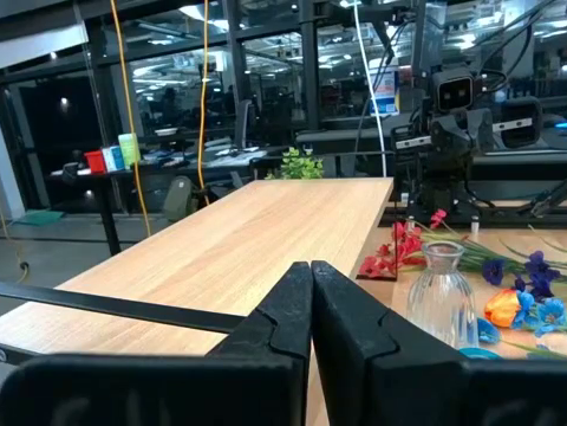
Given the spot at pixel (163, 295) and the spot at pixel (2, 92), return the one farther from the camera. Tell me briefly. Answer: That's the spot at pixel (2, 92).
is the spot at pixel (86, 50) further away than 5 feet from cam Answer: yes
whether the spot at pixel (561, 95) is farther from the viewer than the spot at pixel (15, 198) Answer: no
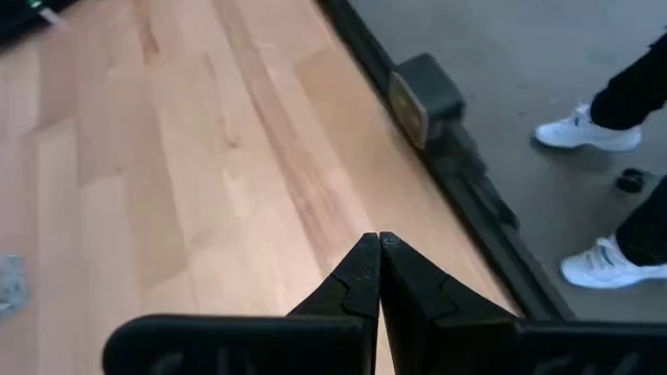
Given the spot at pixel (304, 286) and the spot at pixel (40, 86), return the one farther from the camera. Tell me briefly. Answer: That's the spot at pixel (40, 86).
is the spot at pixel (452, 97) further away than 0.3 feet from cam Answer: yes
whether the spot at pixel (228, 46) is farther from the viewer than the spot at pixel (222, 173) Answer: yes
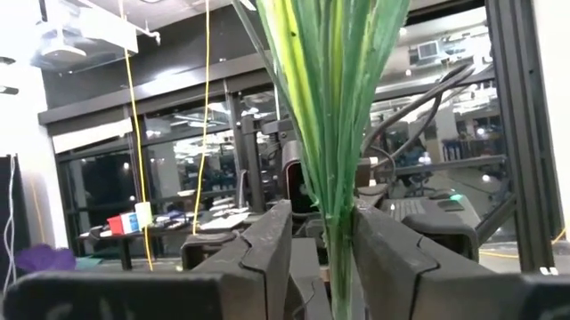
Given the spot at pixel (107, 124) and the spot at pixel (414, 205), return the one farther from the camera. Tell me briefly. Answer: That's the spot at pixel (107, 124).
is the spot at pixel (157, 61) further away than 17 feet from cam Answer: no
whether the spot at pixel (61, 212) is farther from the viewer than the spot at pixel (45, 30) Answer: yes
